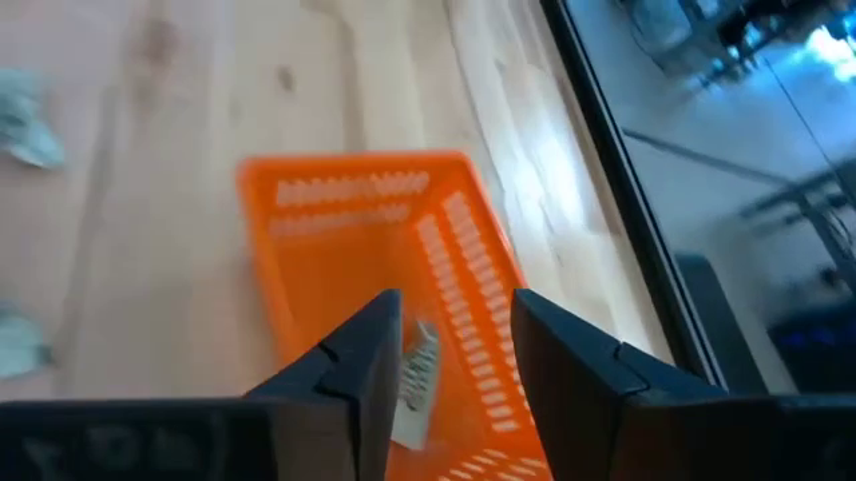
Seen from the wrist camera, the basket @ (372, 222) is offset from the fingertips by 3.8 centimeters to the left.
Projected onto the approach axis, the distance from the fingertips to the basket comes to 12.2 centimeters.
